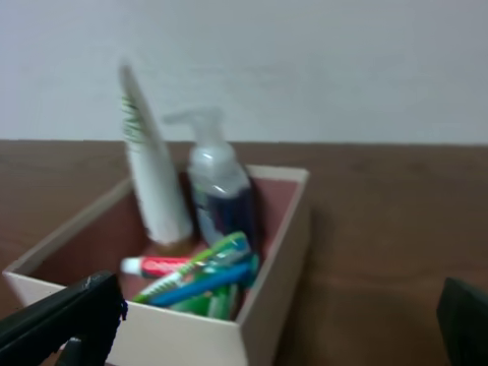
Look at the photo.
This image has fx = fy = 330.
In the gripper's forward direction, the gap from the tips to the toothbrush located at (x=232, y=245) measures 18cm.
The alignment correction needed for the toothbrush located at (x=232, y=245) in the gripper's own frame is 4cm to the left and 11cm down.
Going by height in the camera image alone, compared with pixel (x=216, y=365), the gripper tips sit higher.
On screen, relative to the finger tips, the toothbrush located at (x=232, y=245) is higher.
